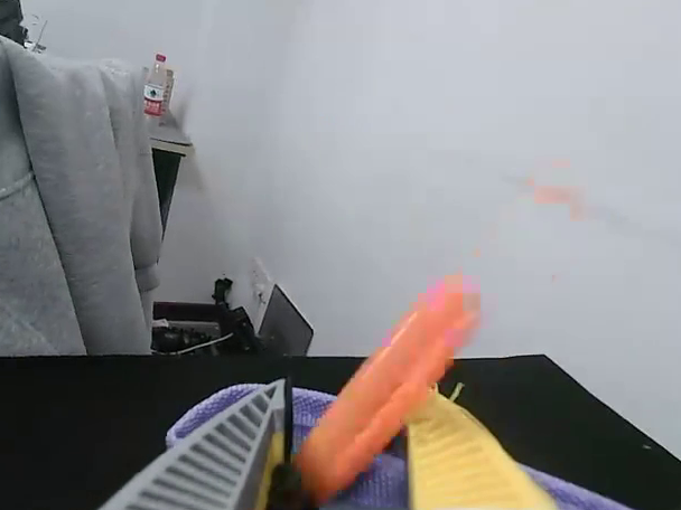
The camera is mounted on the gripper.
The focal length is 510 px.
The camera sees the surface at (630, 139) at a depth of 24in.
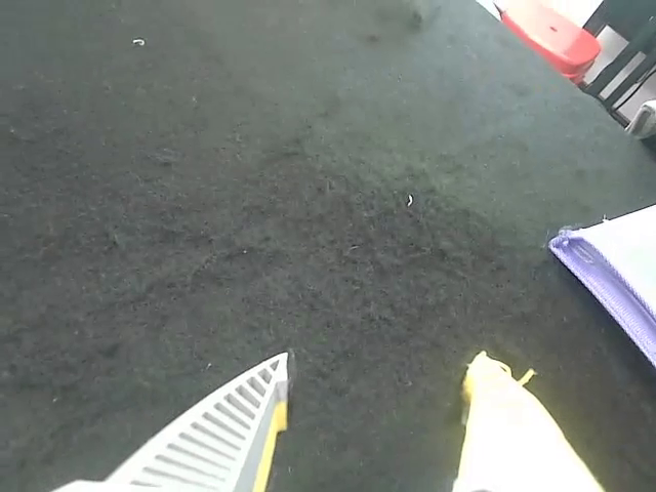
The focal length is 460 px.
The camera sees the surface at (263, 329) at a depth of 8in.
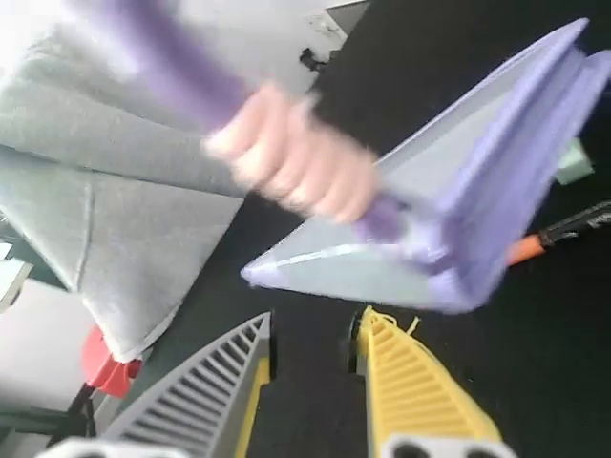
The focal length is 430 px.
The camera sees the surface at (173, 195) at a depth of 17in.
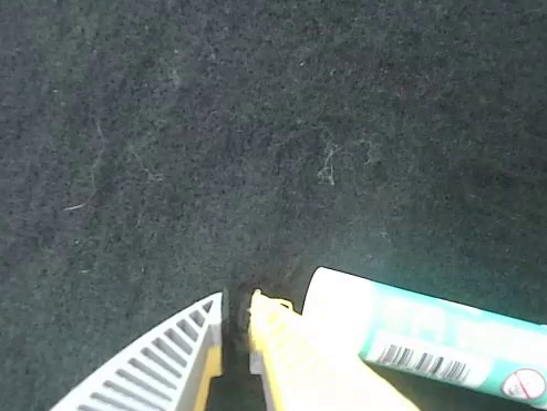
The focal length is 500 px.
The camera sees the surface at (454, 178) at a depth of 6in.
